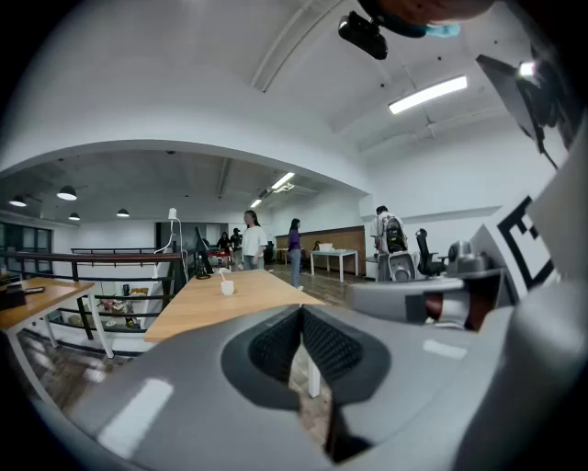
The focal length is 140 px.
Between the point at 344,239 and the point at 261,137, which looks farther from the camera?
the point at 344,239

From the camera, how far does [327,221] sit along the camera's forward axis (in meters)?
4.375

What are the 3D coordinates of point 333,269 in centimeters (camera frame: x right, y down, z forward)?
(118.2, 113.4, 430.5)

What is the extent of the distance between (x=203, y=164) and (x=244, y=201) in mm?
2944

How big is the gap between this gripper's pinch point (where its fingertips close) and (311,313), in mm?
21

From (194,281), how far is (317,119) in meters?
3.160

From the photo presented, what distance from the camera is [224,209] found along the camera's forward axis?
575.7 centimetres

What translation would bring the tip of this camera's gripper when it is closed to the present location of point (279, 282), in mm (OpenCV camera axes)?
(-143, 340, 982)

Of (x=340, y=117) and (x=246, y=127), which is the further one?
(x=340, y=117)

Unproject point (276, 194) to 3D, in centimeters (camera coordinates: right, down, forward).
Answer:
(-83.8, -167.2, 557.5)

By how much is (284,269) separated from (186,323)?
14.396 feet

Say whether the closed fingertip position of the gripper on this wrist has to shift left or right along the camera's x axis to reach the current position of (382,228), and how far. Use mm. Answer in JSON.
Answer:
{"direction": "right", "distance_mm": 1048}

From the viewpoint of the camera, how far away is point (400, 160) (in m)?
2.438

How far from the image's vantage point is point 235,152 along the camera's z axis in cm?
140.5

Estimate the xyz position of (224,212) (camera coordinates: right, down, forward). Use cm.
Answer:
(-321.3, -102.4, 576.3)

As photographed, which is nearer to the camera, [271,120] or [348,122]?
[271,120]

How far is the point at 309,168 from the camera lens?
1.954m

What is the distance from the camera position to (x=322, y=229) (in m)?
4.538

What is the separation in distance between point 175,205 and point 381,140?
283.79 inches

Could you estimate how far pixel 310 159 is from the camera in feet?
6.559

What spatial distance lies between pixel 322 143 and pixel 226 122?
1627 mm

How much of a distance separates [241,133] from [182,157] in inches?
115.35

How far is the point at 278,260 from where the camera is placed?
6.258 m

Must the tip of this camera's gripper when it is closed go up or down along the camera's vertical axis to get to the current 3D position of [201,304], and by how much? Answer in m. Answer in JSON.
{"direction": "down", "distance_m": 0.337}

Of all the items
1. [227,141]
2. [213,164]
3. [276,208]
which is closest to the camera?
[227,141]

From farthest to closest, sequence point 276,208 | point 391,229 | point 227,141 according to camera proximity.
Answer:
point 276,208 → point 391,229 → point 227,141

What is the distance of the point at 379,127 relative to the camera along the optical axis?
2150 mm
